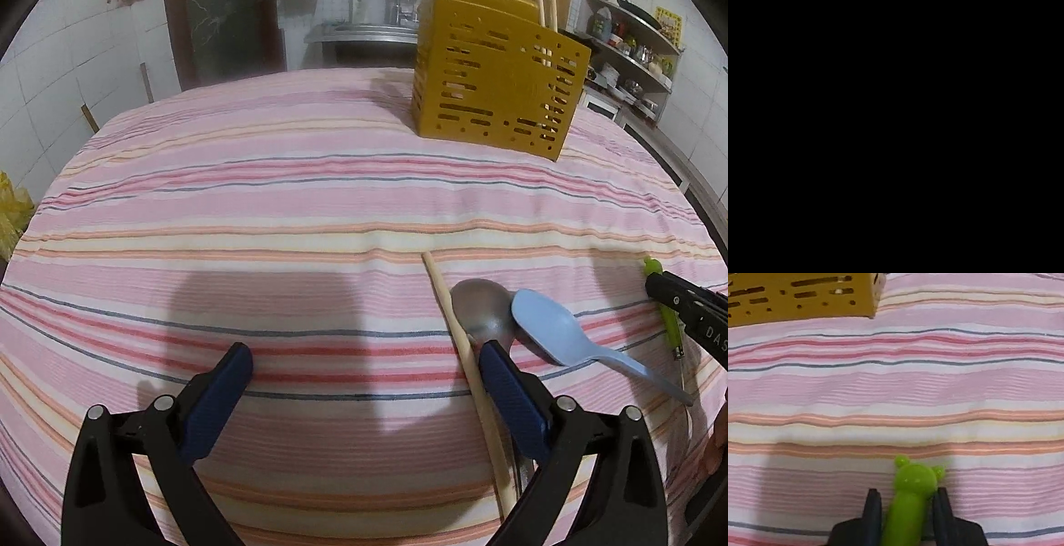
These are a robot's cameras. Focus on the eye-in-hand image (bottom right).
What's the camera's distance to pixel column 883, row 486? It's 5.4 in away.
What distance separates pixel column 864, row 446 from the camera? 6.0 in, roughly.
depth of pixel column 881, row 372 Roughly 7.3 in.
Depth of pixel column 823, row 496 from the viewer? Roughly 5.3 in from the viewpoint.
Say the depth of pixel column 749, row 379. The camera is 7.5 in from pixel column 749, row 379.
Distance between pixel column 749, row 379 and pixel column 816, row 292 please Approximately 3.3 in.
